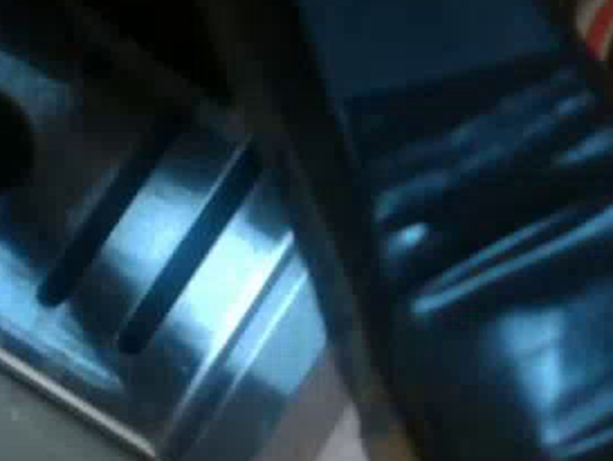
More than 20 inches between the camera and pixel [50, 410]? Reply YES or NO. NO
Pixel [165, 349] — depth? Report lengths in inches. 8.9 inches
the depth at pixel [158, 336]? Report lengths in inches. 8.9 inches
I want to know how far pixel [151, 264] is from the camera. Report lengths in inches. 9.0 inches
Camera-to-pixel [108, 163] range? Report lengths in inches. 9.1 inches
Check whether the distance from the camera to pixel [216, 176] exceeds 20 inches. Reply YES or NO. NO
